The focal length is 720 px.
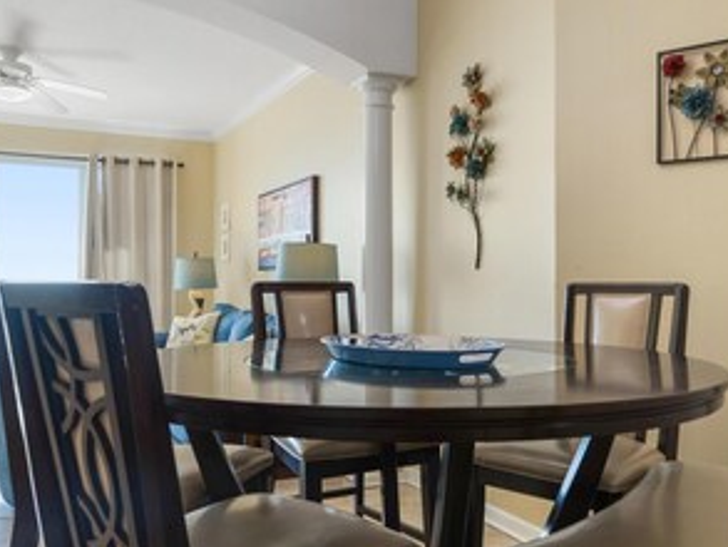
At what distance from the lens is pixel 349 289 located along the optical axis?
268 centimetres

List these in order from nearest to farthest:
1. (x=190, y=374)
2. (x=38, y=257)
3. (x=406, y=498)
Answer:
1. (x=190, y=374)
2. (x=406, y=498)
3. (x=38, y=257)

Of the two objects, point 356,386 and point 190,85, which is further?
point 190,85

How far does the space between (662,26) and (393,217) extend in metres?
1.69

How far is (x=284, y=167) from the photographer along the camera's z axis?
5.33 m

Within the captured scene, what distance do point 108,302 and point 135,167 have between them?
6.13 meters

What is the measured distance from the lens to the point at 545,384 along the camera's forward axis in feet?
4.11

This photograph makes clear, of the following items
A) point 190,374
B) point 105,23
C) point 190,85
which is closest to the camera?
point 190,374

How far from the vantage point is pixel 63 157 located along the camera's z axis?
661 centimetres

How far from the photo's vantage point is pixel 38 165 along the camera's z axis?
6636mm

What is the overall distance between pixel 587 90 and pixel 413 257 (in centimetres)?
128

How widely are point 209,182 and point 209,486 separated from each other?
5.75m

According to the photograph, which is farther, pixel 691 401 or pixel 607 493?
pixel 607 493

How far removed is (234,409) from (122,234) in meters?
6.01

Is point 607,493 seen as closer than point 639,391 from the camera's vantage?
No

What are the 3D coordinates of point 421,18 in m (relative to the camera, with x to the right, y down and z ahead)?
(0.29, -1.27, 3.50)

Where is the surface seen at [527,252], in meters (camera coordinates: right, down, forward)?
(0.64, -0.08, 2.76)

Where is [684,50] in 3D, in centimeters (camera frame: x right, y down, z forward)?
(107, -74, 230)

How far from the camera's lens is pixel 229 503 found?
1469 millimetres

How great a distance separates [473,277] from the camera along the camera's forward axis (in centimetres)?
309

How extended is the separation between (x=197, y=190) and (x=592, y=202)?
5207 mm

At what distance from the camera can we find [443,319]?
3.31 meters

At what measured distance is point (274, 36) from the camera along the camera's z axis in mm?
3399
